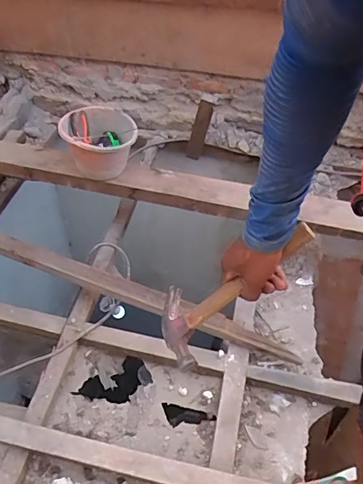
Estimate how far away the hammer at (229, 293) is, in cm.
65.4
